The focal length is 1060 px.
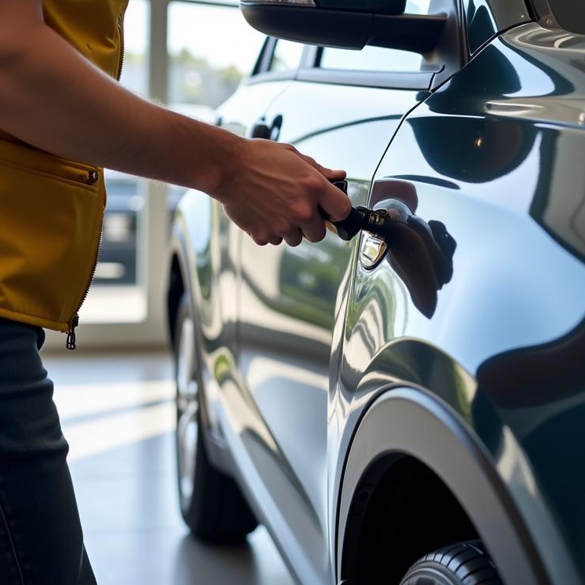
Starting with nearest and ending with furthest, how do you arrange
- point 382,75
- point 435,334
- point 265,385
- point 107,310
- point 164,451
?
point 435,334
point 382,75
point 265,385
point 164,451
point 107,310

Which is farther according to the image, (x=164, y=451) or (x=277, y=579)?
(x=164, y=451)

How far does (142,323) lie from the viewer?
5.05 meters

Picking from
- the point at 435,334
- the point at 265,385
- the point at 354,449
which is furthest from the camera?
the point at 265,385

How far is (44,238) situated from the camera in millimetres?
1044

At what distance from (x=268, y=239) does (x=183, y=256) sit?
4.22 ft

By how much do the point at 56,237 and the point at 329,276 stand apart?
39cm

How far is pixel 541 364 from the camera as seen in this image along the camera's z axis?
0.77 metres

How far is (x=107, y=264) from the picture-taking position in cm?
530

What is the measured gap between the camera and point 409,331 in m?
0.99

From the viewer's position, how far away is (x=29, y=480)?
1016 millimetres

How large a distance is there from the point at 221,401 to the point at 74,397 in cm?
207

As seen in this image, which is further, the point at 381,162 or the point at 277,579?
the point at 277,579

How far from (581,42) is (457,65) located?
0.17m

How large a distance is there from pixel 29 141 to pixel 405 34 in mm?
473

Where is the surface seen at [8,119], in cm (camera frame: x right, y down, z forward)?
(-24, -15, 92)

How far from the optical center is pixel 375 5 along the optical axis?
3.95ft

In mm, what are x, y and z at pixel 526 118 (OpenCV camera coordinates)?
(204, -151, 916)

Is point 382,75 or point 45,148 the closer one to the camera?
point 45,148

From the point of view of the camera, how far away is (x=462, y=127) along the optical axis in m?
1.03

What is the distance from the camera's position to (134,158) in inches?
39.0

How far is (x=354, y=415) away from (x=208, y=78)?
4231 millimetres

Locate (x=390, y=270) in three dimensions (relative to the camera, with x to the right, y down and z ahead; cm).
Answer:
(10, -2, 108)
